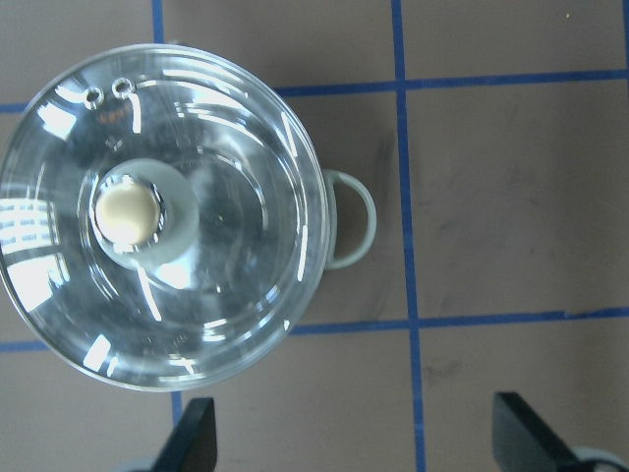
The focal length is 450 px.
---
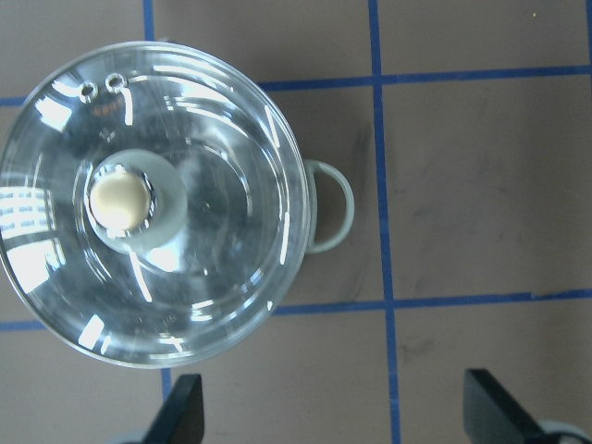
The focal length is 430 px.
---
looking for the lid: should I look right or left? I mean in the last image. Left
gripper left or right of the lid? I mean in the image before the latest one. Right
